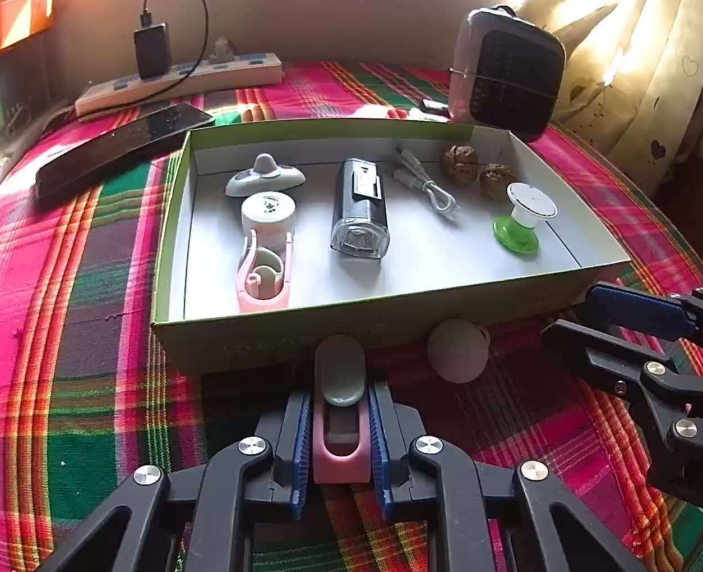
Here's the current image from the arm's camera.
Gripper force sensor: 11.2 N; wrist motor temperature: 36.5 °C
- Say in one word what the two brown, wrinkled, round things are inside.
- Box
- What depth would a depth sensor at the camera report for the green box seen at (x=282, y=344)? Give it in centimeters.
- 11.6 centimetres
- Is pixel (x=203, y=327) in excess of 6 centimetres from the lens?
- Yes
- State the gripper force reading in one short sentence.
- The gripper force reading is 11.2 N.
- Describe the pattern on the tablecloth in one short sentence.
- It has a bright plaid pattern of pink, green, yellow and dark stripes.
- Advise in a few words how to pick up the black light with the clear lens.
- Grip its sides, avoiding the lens.
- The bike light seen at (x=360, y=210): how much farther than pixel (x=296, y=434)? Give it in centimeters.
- 7.9 centimetres
